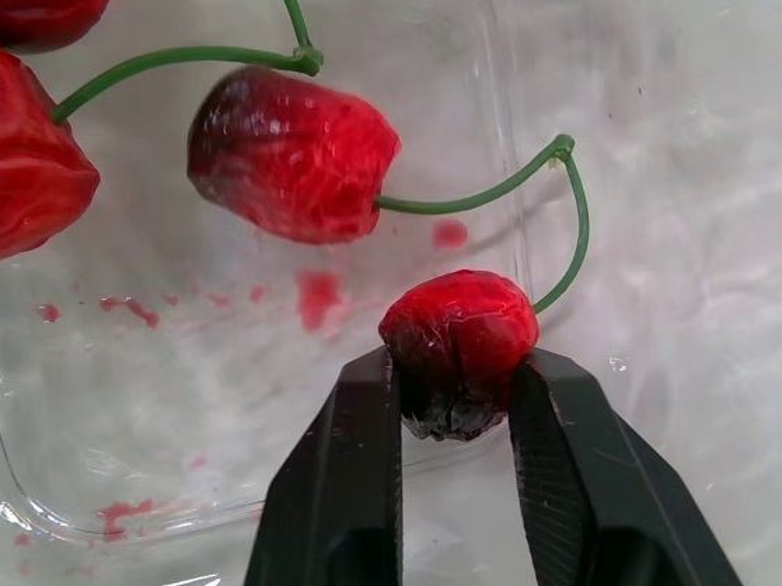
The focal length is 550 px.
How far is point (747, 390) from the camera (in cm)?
13.3
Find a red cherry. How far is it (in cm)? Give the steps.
Location: (287, 153)
Endpoints: (192, 127), (380, 185)
Apparent span = sqrt((380 - 192)**2 + (185 - 127)**2) = 197 px
True span ~ 3.2 cm
Distance from the camera = focal length * true span / apparent span = 550 * 3.2 / 197 = 8.9 cm
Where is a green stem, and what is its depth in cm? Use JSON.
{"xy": [300, 62], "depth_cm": 9.9}
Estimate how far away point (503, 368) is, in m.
0.088
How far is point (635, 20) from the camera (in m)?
0.120
